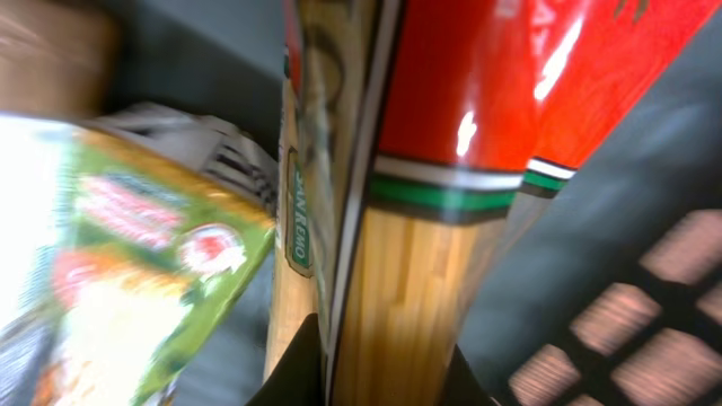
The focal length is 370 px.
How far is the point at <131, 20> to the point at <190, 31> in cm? 1.8
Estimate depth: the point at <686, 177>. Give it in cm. 12.5
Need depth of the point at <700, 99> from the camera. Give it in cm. 12.2
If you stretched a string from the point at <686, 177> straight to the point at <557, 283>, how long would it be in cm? 5.7
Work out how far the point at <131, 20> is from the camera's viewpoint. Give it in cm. 11.3
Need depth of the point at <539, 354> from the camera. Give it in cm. 14.2
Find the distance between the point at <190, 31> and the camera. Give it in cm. 11.4
